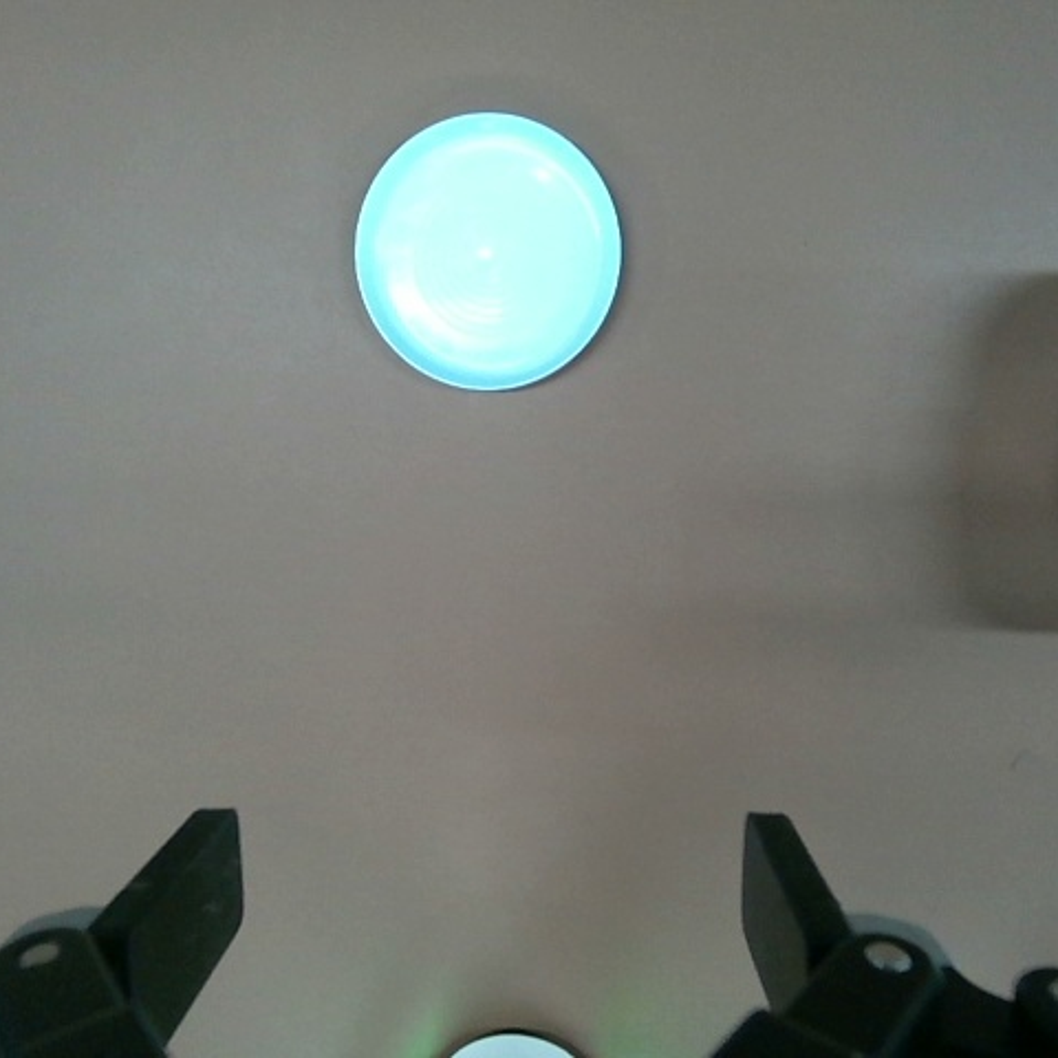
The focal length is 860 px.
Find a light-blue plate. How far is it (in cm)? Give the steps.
Position in the image: (486, 225)
Endpoints: (488, 113), (488, 389)
Span in pixels = 389 - 113 = 276 px
True span ~ 18.5 cm
Depth = focal length * true span / span in pixels = 860 * 18.5 / 276 = 57.6 cm
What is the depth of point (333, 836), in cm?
69.8
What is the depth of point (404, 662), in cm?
66.7
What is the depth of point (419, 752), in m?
0.680
